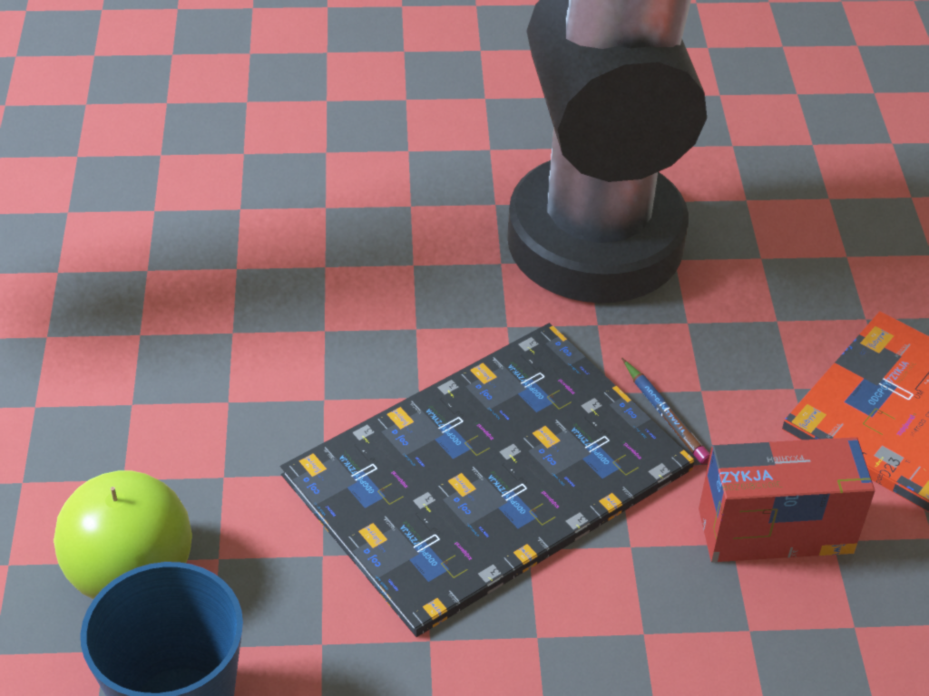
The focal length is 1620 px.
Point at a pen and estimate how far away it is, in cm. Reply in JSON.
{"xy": [669, 414], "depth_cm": 100.6}
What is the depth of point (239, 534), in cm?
94.6
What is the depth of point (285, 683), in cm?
87.9
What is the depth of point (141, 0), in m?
1.302
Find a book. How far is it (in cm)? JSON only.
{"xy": [484, 475], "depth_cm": 96.9}
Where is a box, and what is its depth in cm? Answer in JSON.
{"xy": [785, 498], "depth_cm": 90.0}
